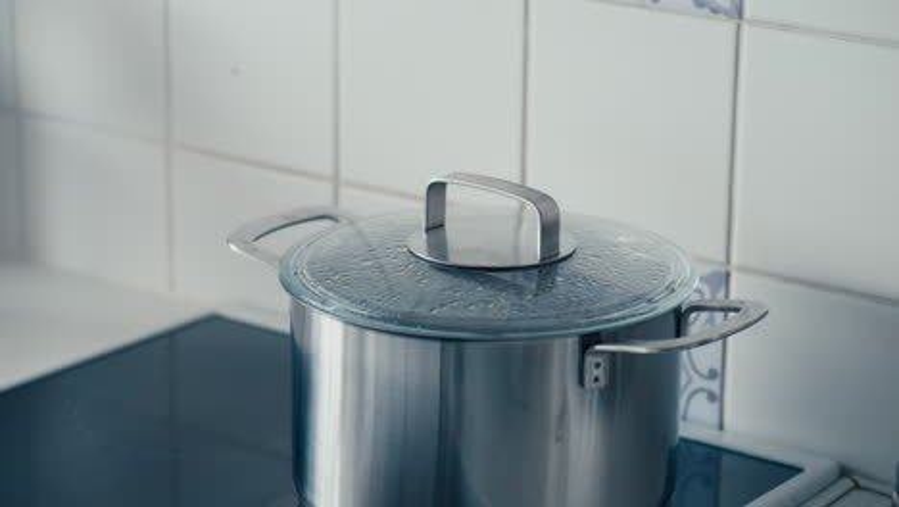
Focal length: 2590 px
[request] Say which is physically larger, the pot side handle near (x=702, y=337) or the lid handle near (x=506, y=191).
[reply] The pot side handle is larger.
[request] Tell me the width of the white ceramic tile near (x=95, y=202) in the real world. Answer in centimetres.
[reply] That'd be about 17 cm.
[request] Guess the length of the glass lid near (x=488, y=271). Answer in centimetres.
[reply] It comes to about 23 cm.
